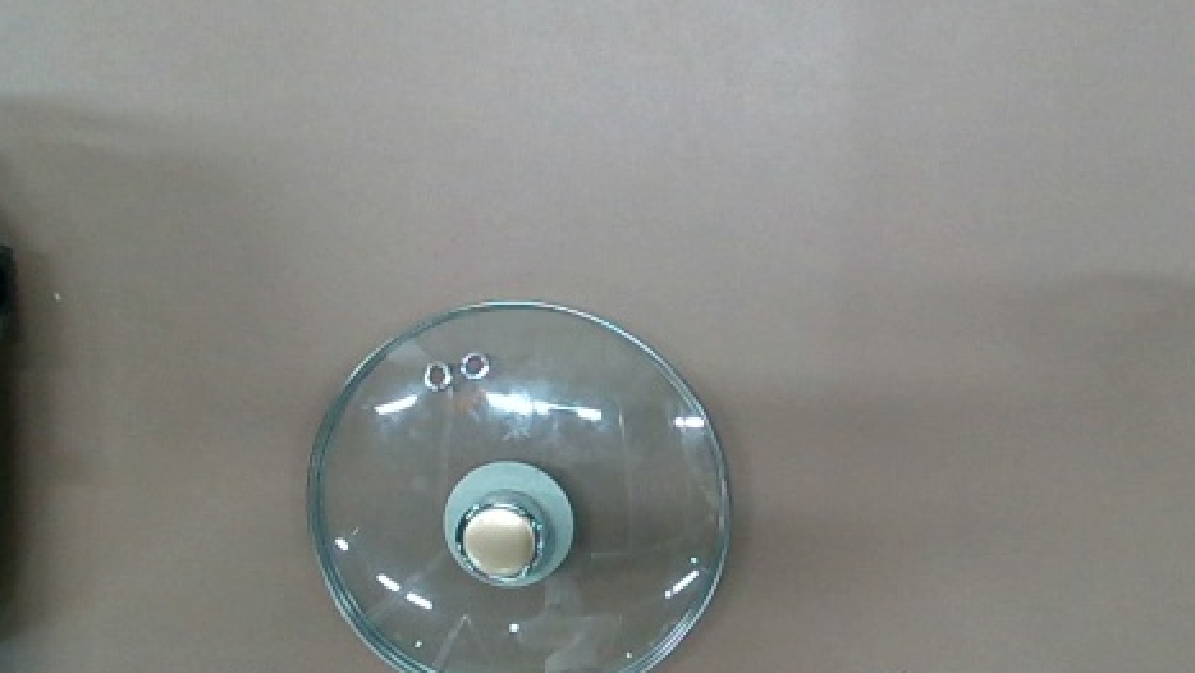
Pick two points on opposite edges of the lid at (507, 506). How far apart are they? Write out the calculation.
Real size ≈ 23.7 cm
Edge pixels: (310, 506), (728, 506)
Size in pixels = 728 - 310 = 418 px
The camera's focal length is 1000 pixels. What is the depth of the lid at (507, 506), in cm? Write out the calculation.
Distance from the camera = focal length × real size / size in pixels = 1000 × 23.7 / 418 = 56.7 cm
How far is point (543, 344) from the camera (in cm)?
55.3
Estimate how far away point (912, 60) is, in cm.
52.9
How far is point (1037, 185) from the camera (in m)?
0.536
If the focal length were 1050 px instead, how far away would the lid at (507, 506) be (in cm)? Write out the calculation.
Distance from the camera = focal length × real size / size in pixels = 1050 × 23.7 / 418 = 59.5 cm
